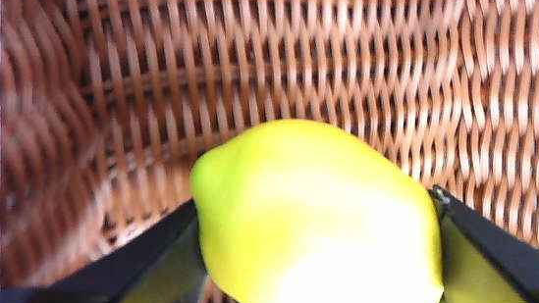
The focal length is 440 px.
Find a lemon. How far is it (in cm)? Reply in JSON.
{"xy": [321, 238], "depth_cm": 10.3}
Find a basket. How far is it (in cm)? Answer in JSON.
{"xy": [439, 18], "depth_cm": 16.5}
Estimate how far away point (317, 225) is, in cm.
10.3
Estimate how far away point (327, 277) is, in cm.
10.3
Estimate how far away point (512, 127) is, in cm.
16.5
